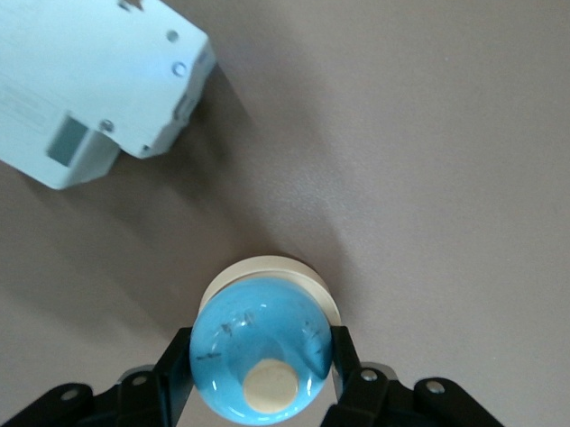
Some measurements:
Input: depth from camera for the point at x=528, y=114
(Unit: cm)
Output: The depth of the point at x=528, y=114 is 15.5 centimeters.
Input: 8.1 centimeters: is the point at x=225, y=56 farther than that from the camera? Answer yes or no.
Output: Yes.
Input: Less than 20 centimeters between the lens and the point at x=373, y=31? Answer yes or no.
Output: Yes.
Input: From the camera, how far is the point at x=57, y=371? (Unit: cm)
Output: Looking through the camera, the point at x=57, y=371 is about 15.8 centimeters away.
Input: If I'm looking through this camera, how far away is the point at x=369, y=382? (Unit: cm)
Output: The distance from the camera to the point at x=369, y=382 is 10.9 centimeters.
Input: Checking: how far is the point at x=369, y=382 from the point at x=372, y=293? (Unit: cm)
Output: The distance from the point at x=369, y=382 to the point at x=372, y=293 is 6.1 centimeters.
